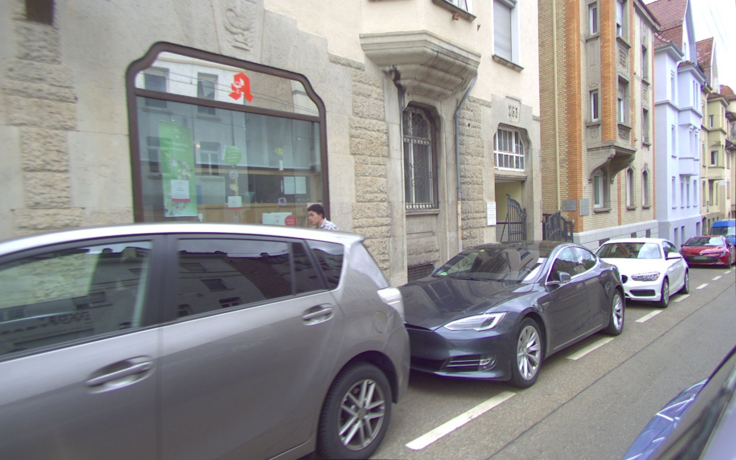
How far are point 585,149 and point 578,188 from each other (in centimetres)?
157

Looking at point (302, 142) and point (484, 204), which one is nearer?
point (302, 142)

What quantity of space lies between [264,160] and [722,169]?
141 feet

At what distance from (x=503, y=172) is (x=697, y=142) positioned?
2510 centimetres

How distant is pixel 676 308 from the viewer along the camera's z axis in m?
7.56

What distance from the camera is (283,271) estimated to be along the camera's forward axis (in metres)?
3.84

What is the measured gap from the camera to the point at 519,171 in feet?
37.7

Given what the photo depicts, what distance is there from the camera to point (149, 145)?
513 cm

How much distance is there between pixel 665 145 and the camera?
77.4ft

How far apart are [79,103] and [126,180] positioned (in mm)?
944

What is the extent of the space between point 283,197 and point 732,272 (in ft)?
54.7

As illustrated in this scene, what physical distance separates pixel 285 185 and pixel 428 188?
4.00m

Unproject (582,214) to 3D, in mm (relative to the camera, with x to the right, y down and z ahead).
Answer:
(8218, -401, 14239)

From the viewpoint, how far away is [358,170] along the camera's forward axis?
7.09 m

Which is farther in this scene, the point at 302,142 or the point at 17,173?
the point at 302,142

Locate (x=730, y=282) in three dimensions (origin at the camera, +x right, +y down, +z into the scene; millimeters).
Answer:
(10759, 1610, 11138)

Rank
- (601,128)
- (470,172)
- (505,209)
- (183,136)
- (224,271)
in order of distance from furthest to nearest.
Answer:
(601,128) → (505,209) → (470,172) → (183,136) → (224,271)

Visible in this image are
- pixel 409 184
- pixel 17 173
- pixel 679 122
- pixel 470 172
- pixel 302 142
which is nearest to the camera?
pixel 17 173

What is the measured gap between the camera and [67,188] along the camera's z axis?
4.32 meters

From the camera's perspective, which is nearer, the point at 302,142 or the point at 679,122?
the point at 302,142

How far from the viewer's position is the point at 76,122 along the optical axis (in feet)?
14.3

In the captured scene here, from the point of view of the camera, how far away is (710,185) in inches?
1293

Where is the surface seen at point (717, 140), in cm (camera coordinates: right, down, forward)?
(3096, -717, 3328)
